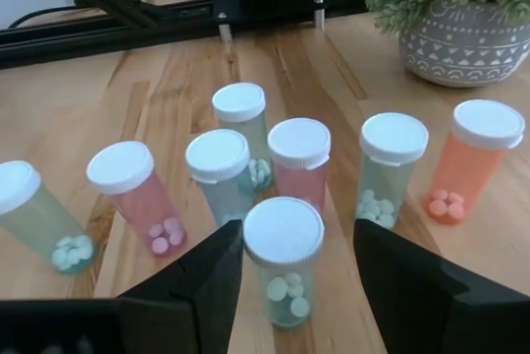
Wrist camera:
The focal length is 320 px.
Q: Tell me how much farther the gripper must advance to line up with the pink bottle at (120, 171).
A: about 2.8 cm
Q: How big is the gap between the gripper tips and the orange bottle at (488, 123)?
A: about 8.9 cm
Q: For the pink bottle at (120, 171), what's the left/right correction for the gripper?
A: left 7.4 cm
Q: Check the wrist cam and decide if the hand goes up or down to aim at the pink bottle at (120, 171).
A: up
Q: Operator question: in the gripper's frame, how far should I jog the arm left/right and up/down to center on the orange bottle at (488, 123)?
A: right 7.7 cm, up 3.1 cm
